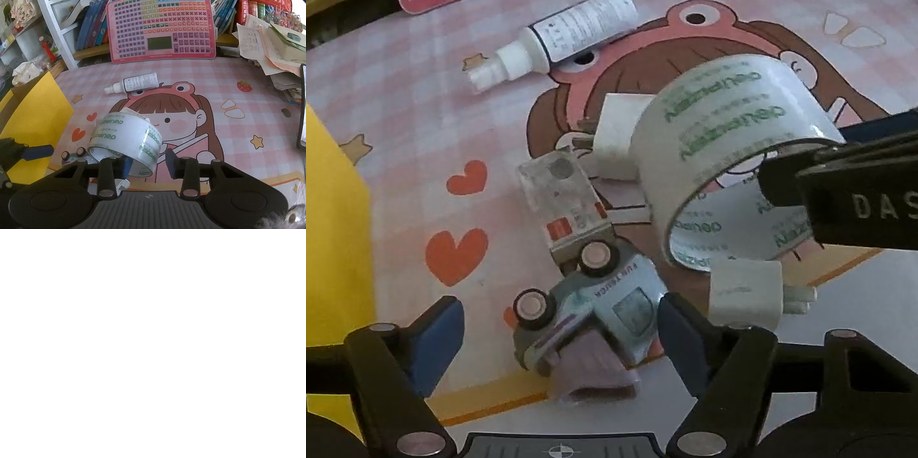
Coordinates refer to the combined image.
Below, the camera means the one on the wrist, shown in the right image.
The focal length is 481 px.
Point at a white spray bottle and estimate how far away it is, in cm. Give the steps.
Position in the image: (562, 39)
Endpoints: (541, 20), (561, 62)
Size in the image = √((561 - 541)² + (62 - 20)²) = 47 px
Physical size ≈ 3.0 cm
Distance = focal length · physical size / size in the image = 481 · 3.0 / 47 = 30.7 cm
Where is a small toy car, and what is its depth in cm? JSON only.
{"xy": [594, 314], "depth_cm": 16.1}
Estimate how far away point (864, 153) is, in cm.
8.9
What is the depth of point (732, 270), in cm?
17.1
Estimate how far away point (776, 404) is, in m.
0.16
